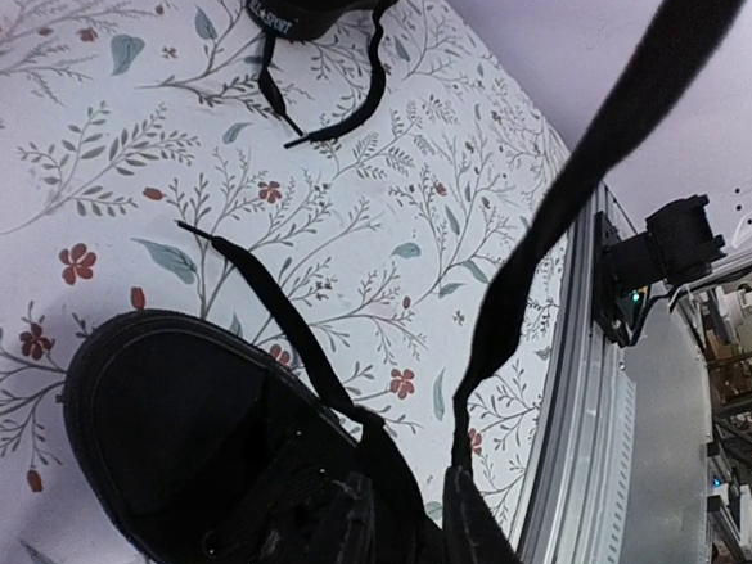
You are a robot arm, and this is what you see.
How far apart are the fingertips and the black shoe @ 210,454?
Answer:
6.1 centimeters
